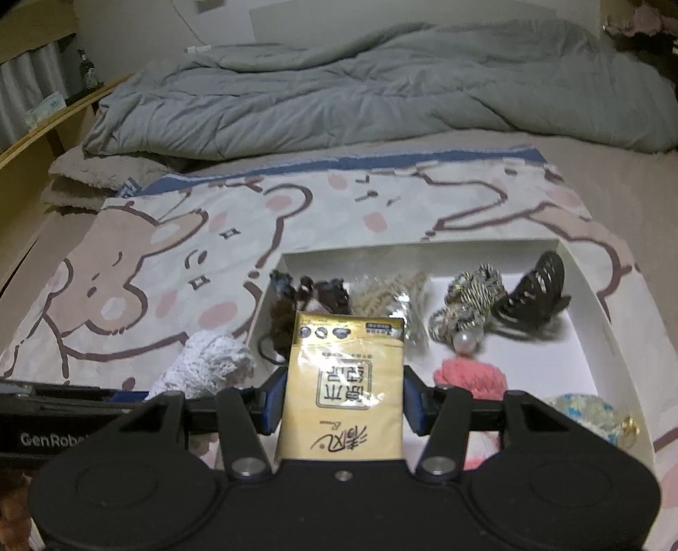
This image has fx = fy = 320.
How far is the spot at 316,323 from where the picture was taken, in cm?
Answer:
~13.2 cm
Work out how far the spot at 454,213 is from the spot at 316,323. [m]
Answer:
~0.363 m
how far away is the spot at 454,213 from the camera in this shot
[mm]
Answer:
~433 mm
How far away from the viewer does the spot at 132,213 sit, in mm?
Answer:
~586 mm
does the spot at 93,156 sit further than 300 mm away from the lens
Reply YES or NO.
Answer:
YES
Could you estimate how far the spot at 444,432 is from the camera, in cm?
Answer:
~6.6 cm
